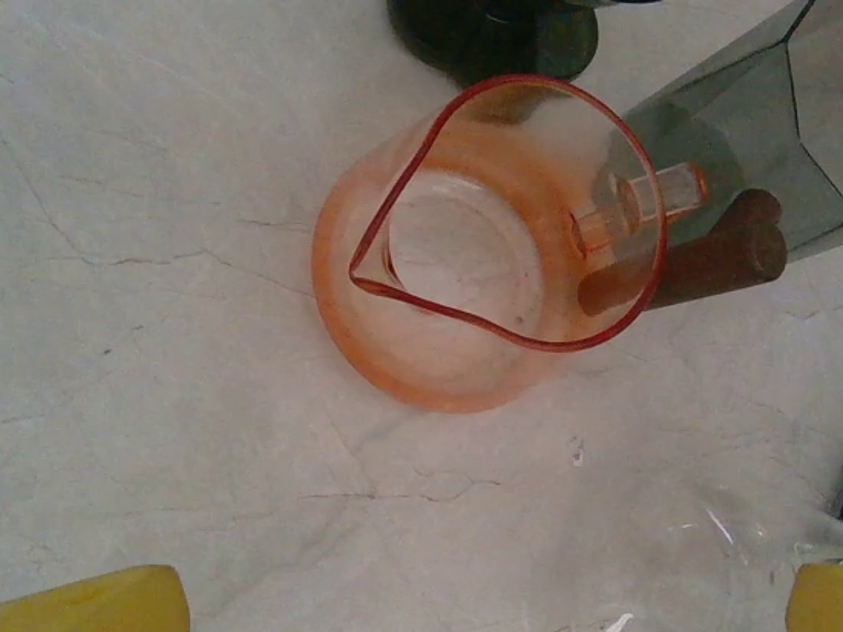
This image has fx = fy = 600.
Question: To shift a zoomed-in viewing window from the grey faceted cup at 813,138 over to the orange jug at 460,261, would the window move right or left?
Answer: left

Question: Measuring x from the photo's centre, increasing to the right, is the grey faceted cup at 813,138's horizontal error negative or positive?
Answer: positive

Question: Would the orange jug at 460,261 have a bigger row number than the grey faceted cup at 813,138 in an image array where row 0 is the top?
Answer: yes

